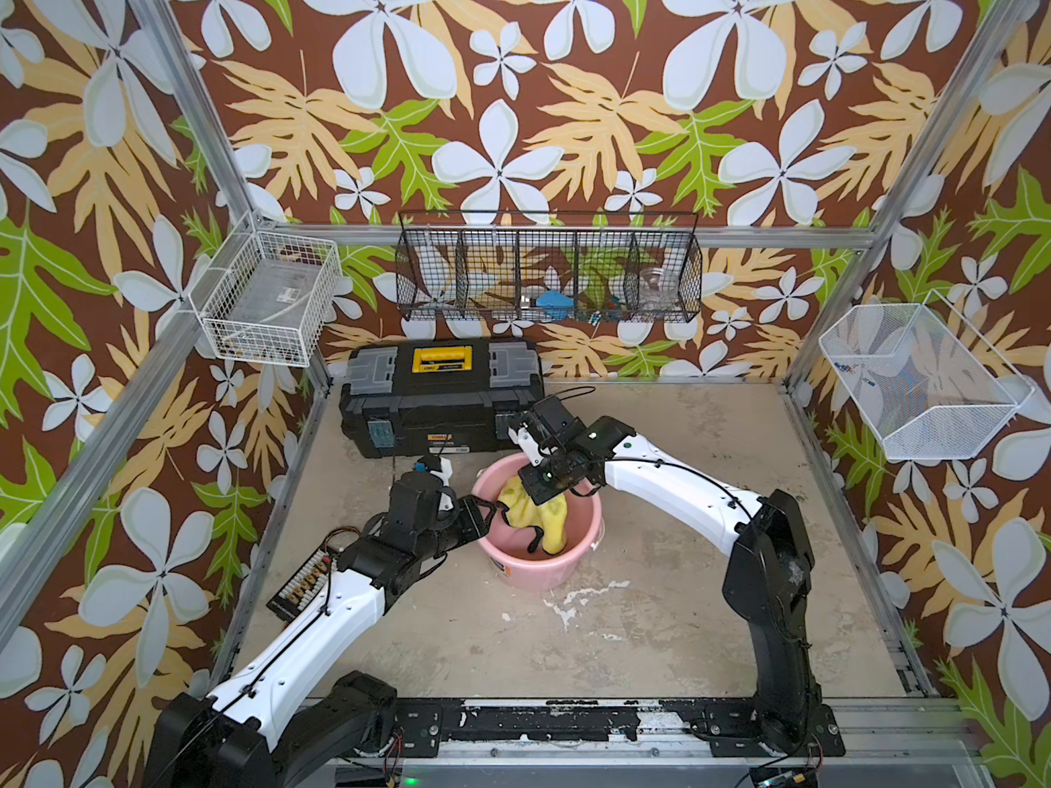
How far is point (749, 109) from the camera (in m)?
0.80
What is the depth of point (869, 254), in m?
0.97
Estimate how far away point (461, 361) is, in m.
1.03
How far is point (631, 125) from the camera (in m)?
0.81
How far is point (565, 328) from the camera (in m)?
1.15
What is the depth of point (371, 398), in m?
0.96
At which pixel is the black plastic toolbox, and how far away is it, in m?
(430, 394), 0.966 m
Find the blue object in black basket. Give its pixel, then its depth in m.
(557, 303), 0.963 m
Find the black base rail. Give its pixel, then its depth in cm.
(408, 728), 75.2 cm
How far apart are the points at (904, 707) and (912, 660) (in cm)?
11.7
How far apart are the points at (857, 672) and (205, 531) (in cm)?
112.0
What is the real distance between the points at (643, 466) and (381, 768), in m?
0.59
